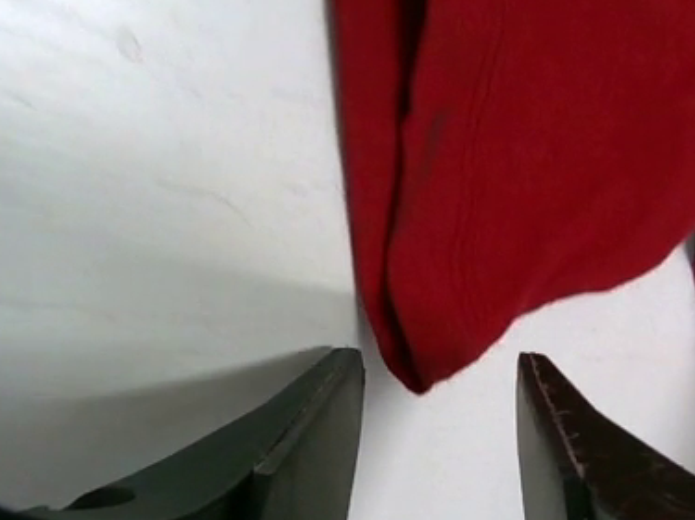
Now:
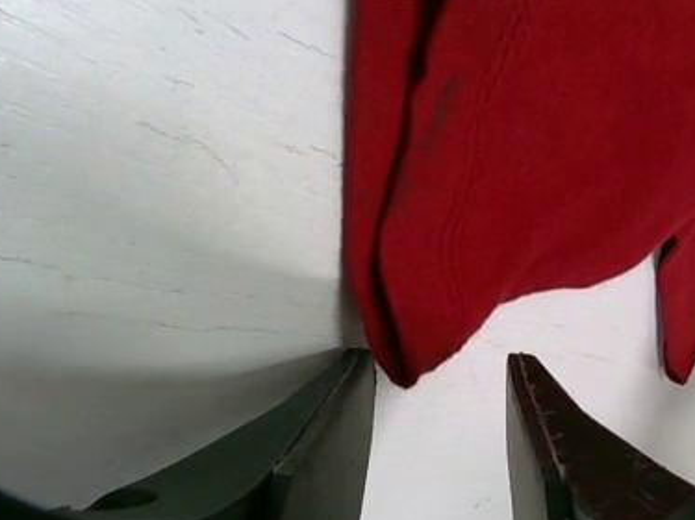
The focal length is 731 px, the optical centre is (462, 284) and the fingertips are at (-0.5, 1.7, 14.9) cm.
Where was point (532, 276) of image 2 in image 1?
[551, 284]
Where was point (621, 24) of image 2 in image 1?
[606, 41]
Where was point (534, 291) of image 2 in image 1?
[556, 298]
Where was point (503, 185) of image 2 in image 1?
[504, 202]
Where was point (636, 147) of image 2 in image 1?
[640, 153]
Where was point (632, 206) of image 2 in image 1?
[645, 208]
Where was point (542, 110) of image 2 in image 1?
[534, 128]
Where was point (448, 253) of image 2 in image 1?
[457, 269]
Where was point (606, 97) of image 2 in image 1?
[601, 109]
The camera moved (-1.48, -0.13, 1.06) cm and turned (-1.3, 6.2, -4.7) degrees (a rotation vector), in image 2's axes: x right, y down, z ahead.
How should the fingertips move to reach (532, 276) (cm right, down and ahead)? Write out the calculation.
Match in image 1: (551, 284)
Lens distortion: small
With the camera's turn undone = (551, 284) rotated by (1.3, -6.2, 4.7) degrees = (472, 271)
Parallax in x = 472 - 532 = -60 px
Pixels from centre = 472 - 462 = 10 px
Depth = (focal length * move right - pixels from centre * move ahead) / parallax = (731 * (-1.48) - 10 * 1.06) / (-60) = (-1081.88 - 10.6) / (-60) = -1092.48 / (-60) = 18.2 cm
Right of the camera = (x - centre x) * depth / focal length = (532 - 462) * 18.2 / 731 = 1.7 cm
Down from the camera = (y - centre y) * depth / focal length = (276 - 284) * 18.2 / 731 = -0.2 cm
From the fingertips = (right, down, depth) - fingertips = (1.7, -0.2, 18.2) - (-0.5, 1.7, 14.9) = (2.2, -1.9, 3.3) cm
Is that point where the fingertips would close? no
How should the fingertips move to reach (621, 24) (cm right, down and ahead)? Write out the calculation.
Match in image 1: (606, 41)
Lens distortion: small
With the camera's turn undone = (606, 41) rotated by (1.3, -6.2, 4.7) degrees = (546, 36)
Parallax in x = 546 - 621 = -75 px
Pixels from centre = 546 - 462 = 84 px
Depth = (focal length * move right - pixels from centre * move ahead) / parallax = (731 * (-1.48) - 84 * 1.06) / (-75) = (-1081.88 - 89.04) / (-75) = -1170.92 / (-75) = 15.6 cm
Right of the camera = (x - centre x) * depth / focal length = (621 - 462) * 15.6 / 731 = 3.4 cm
Down from the camera = (y - centre y) * depth / focal length = (24 - 284) * 15.6 / 731 = -5.5 cm
From the fingertips = (right, down, depth) - fingertips = (3.4, -5.5, 15.6) - (-0.5, 1.7, 14.9) = (3.9, -7.2, 0.7) cm
Is that point where the fingertips would close? no
